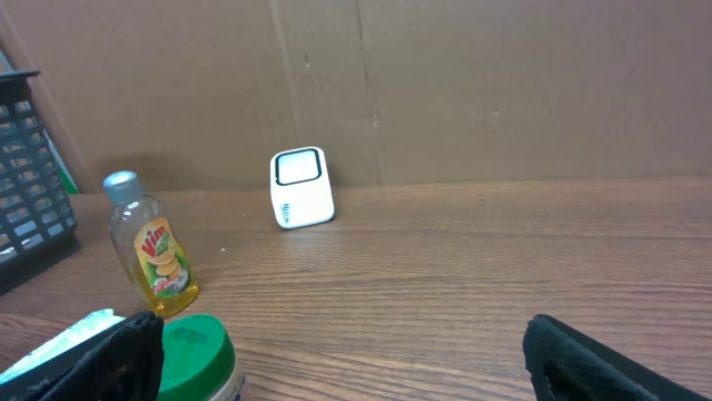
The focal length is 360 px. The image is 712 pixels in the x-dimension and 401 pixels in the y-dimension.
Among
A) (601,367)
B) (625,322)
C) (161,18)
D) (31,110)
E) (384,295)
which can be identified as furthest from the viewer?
(161,18)

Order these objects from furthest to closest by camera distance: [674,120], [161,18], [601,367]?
[161,18] > [674,120] > [601,367]

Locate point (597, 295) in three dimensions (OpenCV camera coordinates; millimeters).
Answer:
(231, 91, 337)

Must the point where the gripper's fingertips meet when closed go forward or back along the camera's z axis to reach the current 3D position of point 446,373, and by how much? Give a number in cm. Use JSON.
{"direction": "forward", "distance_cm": 19.4}

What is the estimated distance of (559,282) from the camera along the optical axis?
1.186ft

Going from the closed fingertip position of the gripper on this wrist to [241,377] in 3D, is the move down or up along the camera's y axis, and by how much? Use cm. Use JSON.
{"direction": "down", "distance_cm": 9.7}

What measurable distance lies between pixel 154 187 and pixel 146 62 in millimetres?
290

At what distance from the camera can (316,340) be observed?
1.124ft

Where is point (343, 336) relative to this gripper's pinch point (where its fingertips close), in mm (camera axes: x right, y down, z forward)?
(-9, 96, 247)

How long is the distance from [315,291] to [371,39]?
0.385m

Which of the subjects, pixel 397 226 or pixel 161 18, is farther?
pixel 161 18

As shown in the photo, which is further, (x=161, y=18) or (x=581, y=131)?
(x=161, y=18)

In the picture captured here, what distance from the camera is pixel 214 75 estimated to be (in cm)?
66.4

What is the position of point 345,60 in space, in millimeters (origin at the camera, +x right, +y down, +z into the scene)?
(-12, -222, 579)

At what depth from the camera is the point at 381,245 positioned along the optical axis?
472 millimetres

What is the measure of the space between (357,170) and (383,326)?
1.191 feet

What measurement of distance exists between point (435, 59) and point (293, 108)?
25.9 centimetres

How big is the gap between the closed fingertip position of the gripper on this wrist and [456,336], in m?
0.259

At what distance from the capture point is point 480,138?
57.0 cm

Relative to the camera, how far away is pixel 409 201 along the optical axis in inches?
22.75

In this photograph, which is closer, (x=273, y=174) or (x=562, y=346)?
(x=562, y=346)

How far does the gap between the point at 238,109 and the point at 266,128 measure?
0.064 meters

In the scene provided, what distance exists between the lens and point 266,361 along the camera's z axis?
1.077 ft

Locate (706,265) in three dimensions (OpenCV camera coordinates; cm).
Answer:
(34.5, 6.5, 34.9)

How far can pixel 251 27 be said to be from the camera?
1.975 ft

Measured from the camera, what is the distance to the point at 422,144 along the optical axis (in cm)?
60.3

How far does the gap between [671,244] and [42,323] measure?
0.726 meters
